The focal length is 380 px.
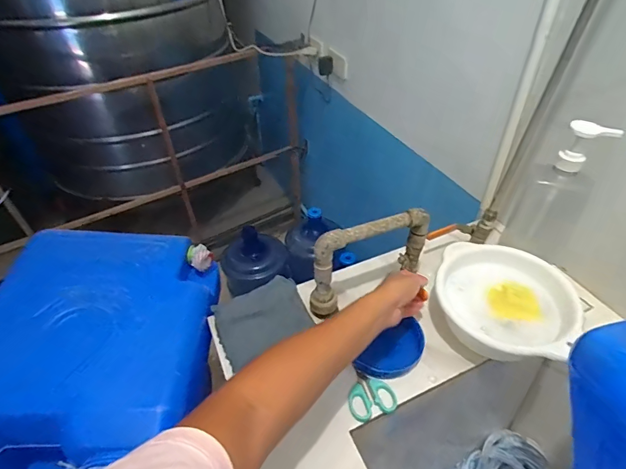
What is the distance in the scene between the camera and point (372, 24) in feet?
4.00

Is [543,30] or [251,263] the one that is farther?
[251,263]

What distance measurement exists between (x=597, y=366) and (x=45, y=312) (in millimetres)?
682

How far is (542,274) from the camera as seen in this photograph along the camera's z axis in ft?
1.93

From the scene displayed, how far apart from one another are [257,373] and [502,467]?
695 mm

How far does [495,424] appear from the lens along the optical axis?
81.5 cm

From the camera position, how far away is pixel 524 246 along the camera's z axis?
0.67 metres

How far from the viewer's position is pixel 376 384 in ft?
1.77

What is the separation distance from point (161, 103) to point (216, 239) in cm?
71.4

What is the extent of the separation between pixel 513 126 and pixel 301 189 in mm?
1311

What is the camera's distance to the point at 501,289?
0.60m

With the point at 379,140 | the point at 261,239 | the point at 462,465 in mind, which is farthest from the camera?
the point at 261,239

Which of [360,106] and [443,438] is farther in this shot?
[360,106]

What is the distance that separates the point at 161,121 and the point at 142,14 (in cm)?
69.9

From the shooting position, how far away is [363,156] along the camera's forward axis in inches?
55.21

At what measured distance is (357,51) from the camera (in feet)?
4.21

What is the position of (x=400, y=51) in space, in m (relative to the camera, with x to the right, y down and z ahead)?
(0.266, -0.558, 1.179)

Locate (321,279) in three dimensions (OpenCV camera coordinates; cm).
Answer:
(1.3, 6.9, 58.6)

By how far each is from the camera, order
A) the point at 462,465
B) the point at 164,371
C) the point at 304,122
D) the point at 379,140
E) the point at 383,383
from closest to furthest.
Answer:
1. the point at 383,383
2. the point at 164,371
3. the point at 462,465
4. the point at 379,140
5. the point at 304,122

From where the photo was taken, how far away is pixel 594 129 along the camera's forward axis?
1.691ft

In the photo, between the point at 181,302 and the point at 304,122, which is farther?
the point at 304,122

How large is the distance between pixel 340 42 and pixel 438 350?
111.2 cm

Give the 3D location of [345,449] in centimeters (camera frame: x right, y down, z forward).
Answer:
(4.2, 27.8, 48.4)
